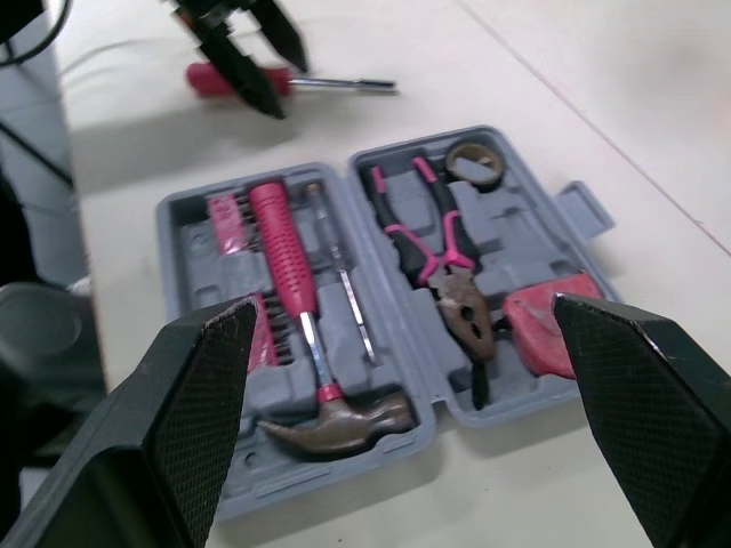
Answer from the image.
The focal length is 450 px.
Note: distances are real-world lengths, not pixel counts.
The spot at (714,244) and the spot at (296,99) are 33 cm apart.
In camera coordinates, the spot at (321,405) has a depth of 23 cm.
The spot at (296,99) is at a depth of 38 cm.
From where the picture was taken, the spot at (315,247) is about 29 cm away.
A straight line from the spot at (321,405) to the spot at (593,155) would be 29 cm long.
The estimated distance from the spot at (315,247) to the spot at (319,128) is 13 cm.
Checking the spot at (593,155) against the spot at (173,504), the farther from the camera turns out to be the spot at (593,155).
